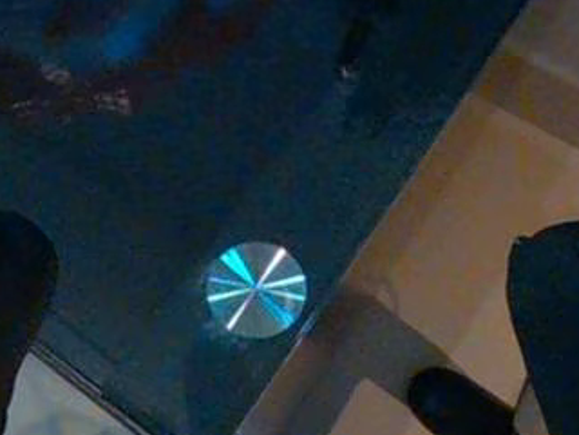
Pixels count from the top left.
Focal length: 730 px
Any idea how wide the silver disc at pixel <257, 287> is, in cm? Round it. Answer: About 3 cm across.
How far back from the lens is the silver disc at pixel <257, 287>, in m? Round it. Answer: 0.21 m from the camera.
